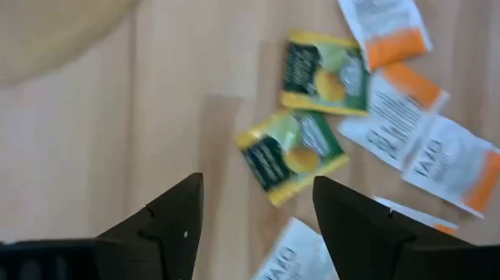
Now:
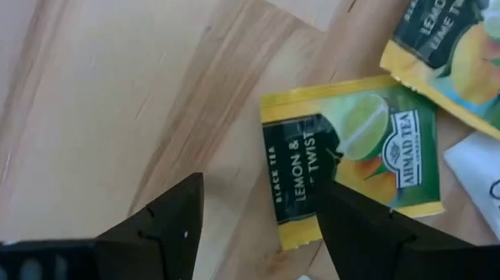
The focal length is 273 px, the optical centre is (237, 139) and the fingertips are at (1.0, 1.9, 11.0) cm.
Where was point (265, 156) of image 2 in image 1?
[247, 163]
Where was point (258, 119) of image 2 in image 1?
[238, 147]
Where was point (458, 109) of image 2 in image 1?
[330, 108]
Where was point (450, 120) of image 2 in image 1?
[330, 115]
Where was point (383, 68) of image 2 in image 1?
[285, 104]
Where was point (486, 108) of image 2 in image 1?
[343, 102]
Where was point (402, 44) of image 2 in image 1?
[289, 91]
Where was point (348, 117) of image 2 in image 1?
[279, 131]
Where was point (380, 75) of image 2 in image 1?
[286, 109]
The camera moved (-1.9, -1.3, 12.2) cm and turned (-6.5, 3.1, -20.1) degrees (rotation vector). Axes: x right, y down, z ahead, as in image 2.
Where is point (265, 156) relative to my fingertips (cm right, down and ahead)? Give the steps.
Match in image 1: (247, 163)
Lens distortion: small
Without the rotation = (247, 163) rotated by (6.5, -3.1, 20.1) degrees = (229, 132)
Shift in x = 229 − 265 = -36 px
Pixels from centre = 229 − 237 = -8 px
Depth = (focal length × move right − pixels from centre × move ahead) ÷ shift = (273 × (-1.9) − (-8) × 12.2) ÷ (-36) = (-518.7 − (-97.6)) ÷ (-36) = -421.1 ÷ (-36) = 11.7 cm
Right of the camera = (x − centre x) × depth ÷ focal length = (265 − 237) × 11.7 ÷ 273 = 1.2 cm
Down from the camera = (y − centre y) × depth ÷ focal length = (156 − 139) × 11.7 ÷ 273 = 0.7 cm
Offset = (right, down, depth) − fingertips = (1.2, 0.7, 11.7) − (1.0, 1.9, 11.0) = (0.2, -1.2, 0.7) cm
Is that point where the fingertips would close? maybe
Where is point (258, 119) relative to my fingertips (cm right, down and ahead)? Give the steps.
Match in image 1: (238, 147)
Lens distortion: small
Without the rotation = (238, 147) rotated by (6.5, -3.1, 20.1) degrees = (226, 114)
Shift in x = 226 − 258 = -32 px
Pixels from centre = 226 − 237 = -11 px
Depth = (focal length × move right − pixels from centre × move ahead) ÷ shift = (273 × (-1.9) − (-11) × 12.2) ÷ (-32) = (-518.7 − (-134.2)) ÷ (-32) = -384.5 ÷ (-32) = 12.0 cm
Right of the camera = (x − centre x) × depth ÷ focal length = (258 − 237) × 12.0 ÷ 273 = 0.9 cm
Down from the camera = (y − centre y) × depth ÷ focal length = (119 − 139) × 12.0 ÷ 273 = -0.9 cm
Offset = (right, down, depth) − fingertips = (0.9, -0.9, 12.0) − (1.0, 1.9, 11.0) = (-0.1, -2.8, 1.0) cm
Is that point where the fingertips would close? no
